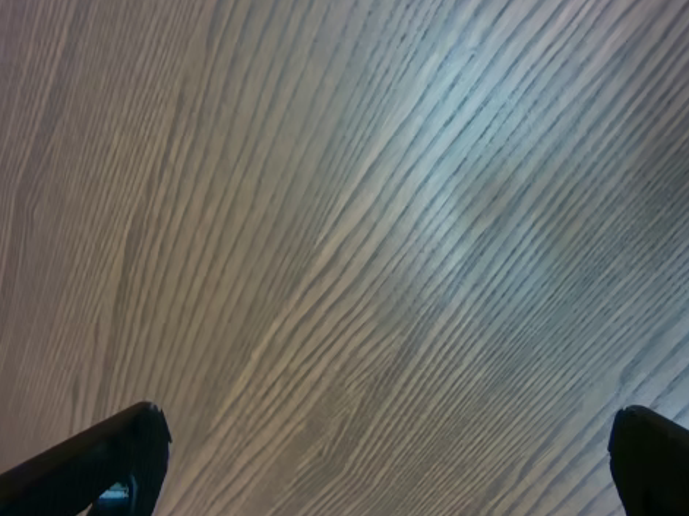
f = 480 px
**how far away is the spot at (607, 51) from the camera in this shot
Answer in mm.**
189 mm

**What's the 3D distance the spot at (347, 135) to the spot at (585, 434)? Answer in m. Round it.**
0.20 m

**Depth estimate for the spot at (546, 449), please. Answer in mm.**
246 mm

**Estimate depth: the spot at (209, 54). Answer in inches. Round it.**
11 in

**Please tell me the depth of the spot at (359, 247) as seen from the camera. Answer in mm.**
263 mm

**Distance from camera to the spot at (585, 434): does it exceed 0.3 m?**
No

